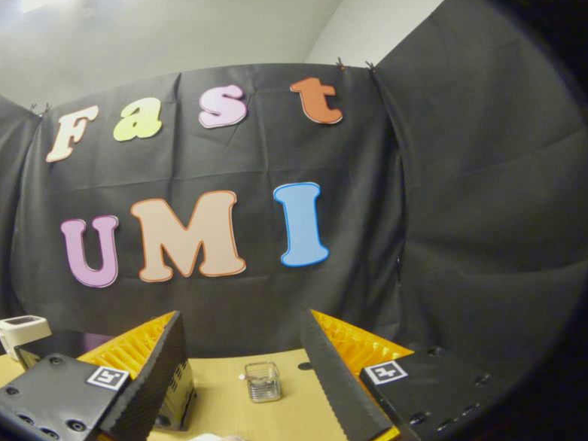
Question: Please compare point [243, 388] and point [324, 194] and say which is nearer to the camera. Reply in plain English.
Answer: Between point [243, 388] and point [324, 194], the one closer to the camera is point [243, 388].

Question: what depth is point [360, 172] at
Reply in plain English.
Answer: Point [360, 172] sits 0.888 meters from the camera.

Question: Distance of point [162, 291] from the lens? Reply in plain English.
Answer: As far as I can tell, point [162, 291] is 0.698 meters from the camera.

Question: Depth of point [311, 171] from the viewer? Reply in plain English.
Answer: The z-distance from the camera to point [311, 171] is 0.865 meters.

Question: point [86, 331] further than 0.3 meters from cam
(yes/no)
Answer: Yes.

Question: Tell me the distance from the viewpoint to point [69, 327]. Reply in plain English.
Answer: The camera sees point [69, 327] at a depth of 0.570 meters.

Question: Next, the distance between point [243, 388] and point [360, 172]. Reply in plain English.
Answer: Straight-line distance, point [243, 388] to point [360, 172]: 0.891 meters.

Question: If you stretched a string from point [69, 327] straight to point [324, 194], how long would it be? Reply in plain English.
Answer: Measured in 3D, the distance from point [69, 327] to point [324, 194] is 1.172 meters.

